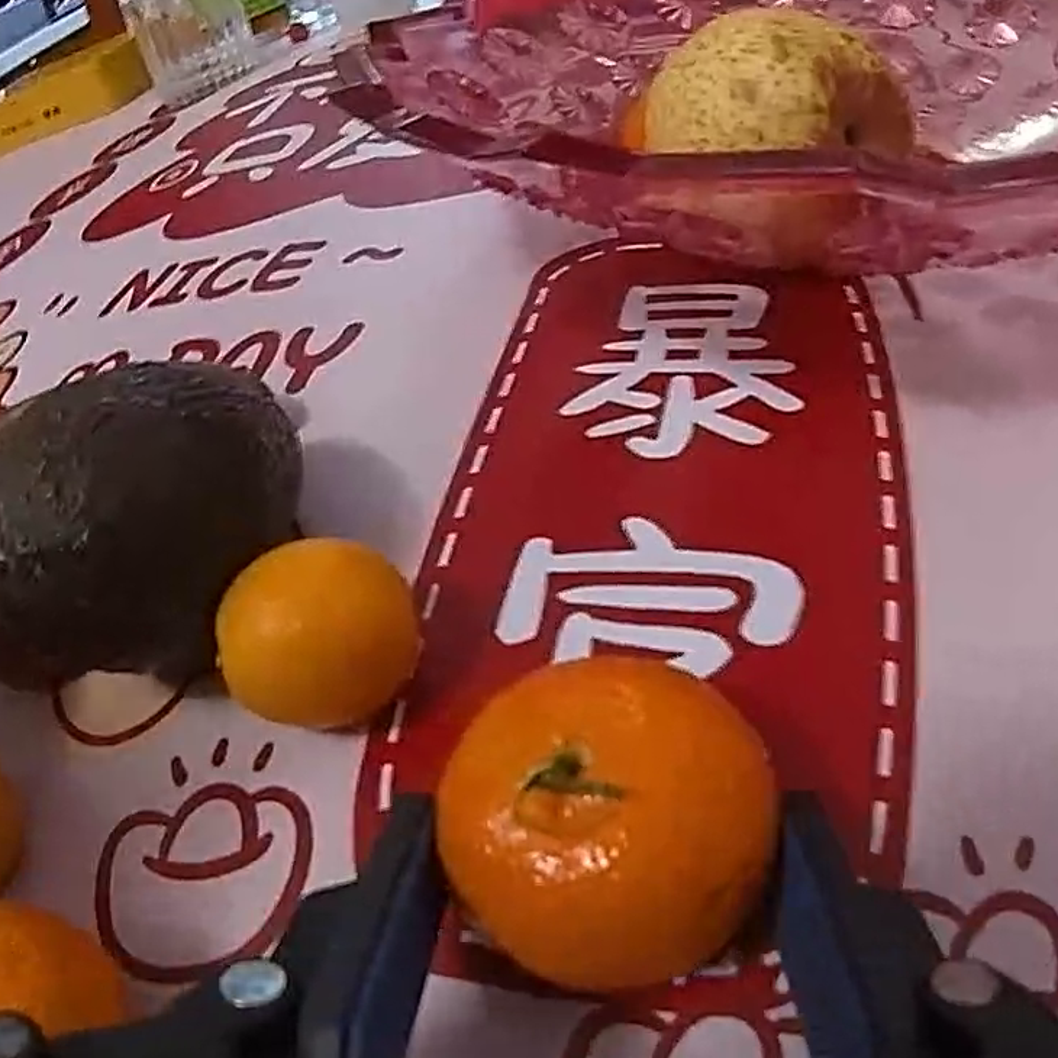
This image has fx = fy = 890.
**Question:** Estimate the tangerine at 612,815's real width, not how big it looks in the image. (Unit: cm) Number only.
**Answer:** 4.2

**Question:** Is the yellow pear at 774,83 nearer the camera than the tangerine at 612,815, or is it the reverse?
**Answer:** tangerine

